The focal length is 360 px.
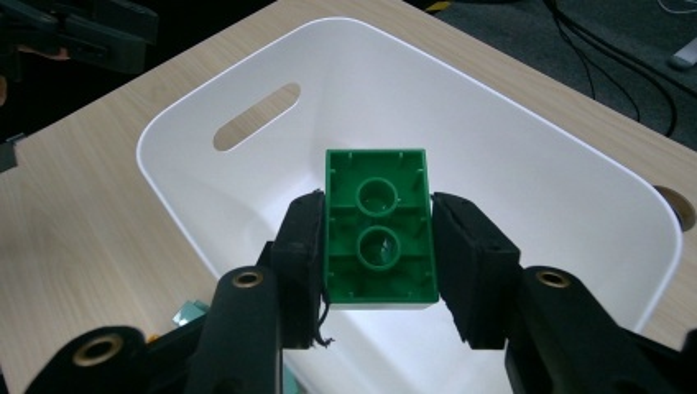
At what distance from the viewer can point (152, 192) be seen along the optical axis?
1.218ft

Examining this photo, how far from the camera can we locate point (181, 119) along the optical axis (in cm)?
23.2

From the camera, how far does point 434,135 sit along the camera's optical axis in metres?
0.277

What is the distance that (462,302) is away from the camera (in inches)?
3.12

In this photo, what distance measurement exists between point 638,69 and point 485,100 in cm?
151.0

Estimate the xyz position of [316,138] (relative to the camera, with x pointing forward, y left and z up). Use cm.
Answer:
(34.0, 3.0, 5.5)

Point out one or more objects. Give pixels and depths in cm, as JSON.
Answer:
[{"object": "bin", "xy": [206, 105], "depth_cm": 24.0}, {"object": "green brick", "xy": [378, 238], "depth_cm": 9.8}]

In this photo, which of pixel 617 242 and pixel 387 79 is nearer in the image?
pixel 617 242

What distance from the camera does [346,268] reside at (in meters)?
0.096

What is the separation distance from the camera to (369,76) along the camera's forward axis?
28.5cm

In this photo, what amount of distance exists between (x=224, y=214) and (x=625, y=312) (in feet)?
0.891

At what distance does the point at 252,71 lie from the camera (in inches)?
9.81

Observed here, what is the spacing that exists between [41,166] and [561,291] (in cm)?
51.0

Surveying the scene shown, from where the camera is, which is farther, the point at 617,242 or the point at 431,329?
the point at 431,329

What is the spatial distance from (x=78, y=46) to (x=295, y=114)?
15.0cm

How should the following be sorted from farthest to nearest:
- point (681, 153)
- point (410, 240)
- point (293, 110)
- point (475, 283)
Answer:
point (681, 153)
point (293, 110)
point (410, 240)
point (475, 283)

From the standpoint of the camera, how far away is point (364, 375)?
0.876 feet

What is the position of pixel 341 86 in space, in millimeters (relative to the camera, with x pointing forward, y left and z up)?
(304, 6, 94)
